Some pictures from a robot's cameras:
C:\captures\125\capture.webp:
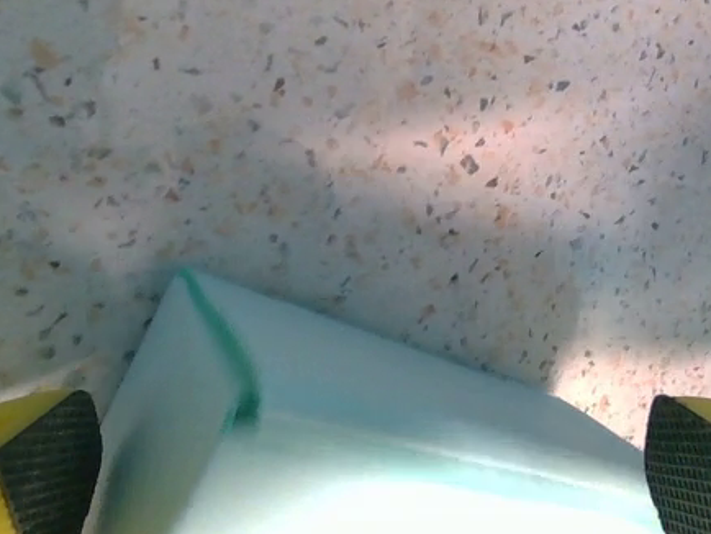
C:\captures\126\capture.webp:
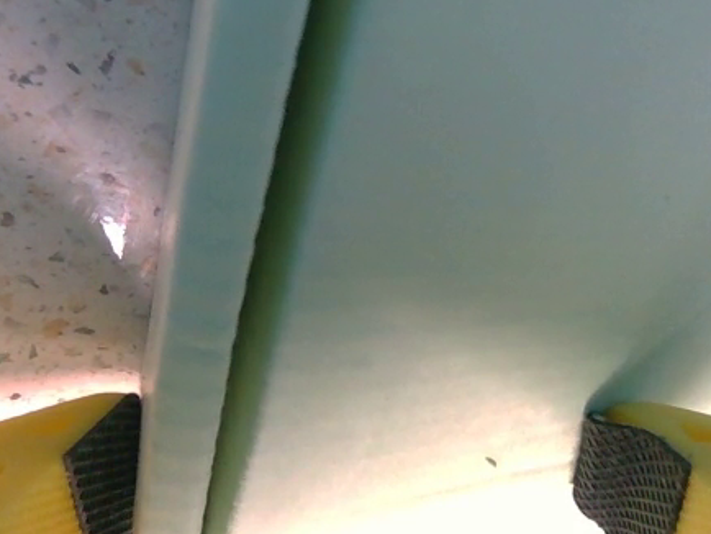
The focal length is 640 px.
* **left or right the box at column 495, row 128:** right
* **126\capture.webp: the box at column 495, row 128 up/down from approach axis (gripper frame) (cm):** up: 4.1
